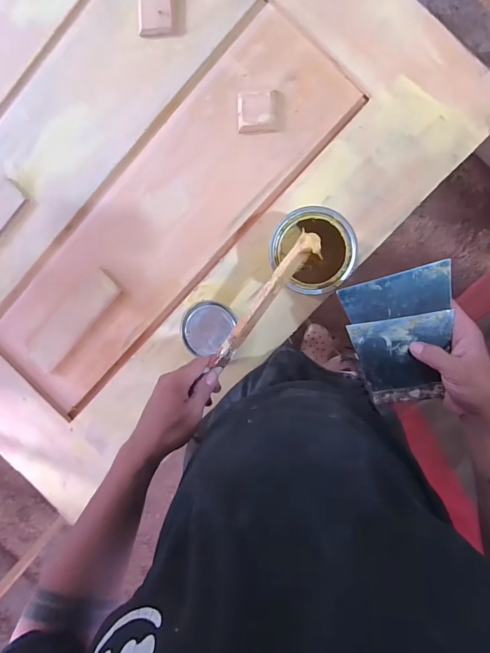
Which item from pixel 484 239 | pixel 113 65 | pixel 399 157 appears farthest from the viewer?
pixel 484 239

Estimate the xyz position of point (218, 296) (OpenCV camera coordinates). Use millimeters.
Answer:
(-42, -50, 572)

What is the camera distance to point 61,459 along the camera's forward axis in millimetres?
647

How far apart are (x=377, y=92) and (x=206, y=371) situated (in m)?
0.476

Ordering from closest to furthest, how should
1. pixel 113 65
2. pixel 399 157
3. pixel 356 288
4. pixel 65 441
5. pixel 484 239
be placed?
pixel 356 288 → pixel 399 157 → pixel 113 65 → pixel 65 441 → pixel 484 239

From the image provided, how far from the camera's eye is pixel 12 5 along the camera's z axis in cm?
59.1

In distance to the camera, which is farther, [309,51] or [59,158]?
[59,158]

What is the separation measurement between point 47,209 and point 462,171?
1.407 m

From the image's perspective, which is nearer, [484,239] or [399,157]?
[399,157]

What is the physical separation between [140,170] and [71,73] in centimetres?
19.0

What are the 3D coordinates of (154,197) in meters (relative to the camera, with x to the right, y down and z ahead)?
(-0.148, -0.213, 0.576)

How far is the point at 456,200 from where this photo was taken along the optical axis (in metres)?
1.302

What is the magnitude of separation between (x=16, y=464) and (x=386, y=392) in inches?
25.45

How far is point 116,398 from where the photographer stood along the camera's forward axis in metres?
0.620

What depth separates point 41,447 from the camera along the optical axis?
0.645m

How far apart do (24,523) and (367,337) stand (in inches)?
82.42

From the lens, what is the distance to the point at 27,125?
591 millimetres

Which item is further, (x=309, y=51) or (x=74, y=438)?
(x=74, y=438)

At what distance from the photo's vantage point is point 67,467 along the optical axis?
0.649 m

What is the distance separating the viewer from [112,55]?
55.8 cm

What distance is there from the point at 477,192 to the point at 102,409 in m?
1.470

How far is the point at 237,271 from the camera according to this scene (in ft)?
1.852

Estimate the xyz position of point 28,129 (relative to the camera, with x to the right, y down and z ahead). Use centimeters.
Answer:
(-36.2, -33.1, 59.2)
